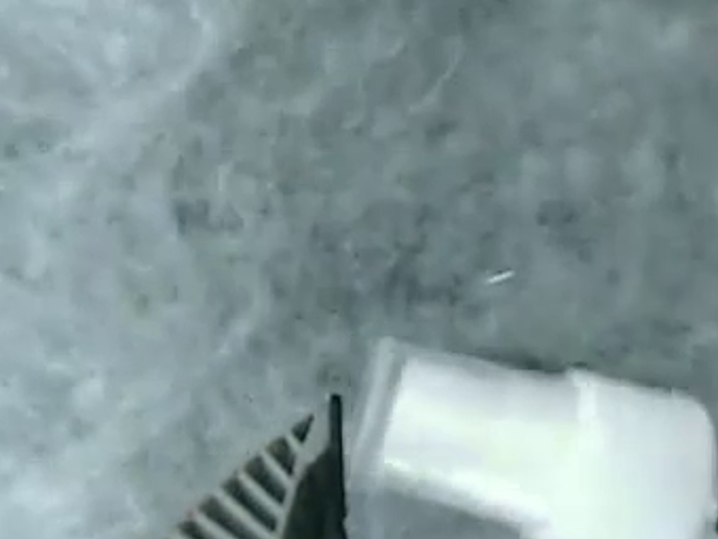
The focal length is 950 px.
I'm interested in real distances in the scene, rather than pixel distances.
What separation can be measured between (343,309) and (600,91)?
42mm

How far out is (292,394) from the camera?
0.126 meters

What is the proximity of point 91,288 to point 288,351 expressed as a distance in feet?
0.083

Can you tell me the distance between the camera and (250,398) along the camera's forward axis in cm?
12.6

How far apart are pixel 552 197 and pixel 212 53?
0.044 meters

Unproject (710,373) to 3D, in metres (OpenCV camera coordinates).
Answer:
(0.047, 0.014, 0.123)

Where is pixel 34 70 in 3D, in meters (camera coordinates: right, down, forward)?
(-0.037, -0.023, 0.116)

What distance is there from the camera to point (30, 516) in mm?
131

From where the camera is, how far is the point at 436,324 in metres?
0.123

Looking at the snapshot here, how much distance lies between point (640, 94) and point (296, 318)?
0.167ft

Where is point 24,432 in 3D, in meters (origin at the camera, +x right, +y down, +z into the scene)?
(-0.043, 0.021, 0.128)

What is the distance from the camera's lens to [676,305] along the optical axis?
121 mm

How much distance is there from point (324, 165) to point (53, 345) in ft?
0.136

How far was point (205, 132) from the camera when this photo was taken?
0.117m

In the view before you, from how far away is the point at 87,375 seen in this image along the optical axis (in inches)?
4.95

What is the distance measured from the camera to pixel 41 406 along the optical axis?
0.417ft

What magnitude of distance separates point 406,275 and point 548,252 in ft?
0.060

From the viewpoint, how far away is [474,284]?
121 millimetres
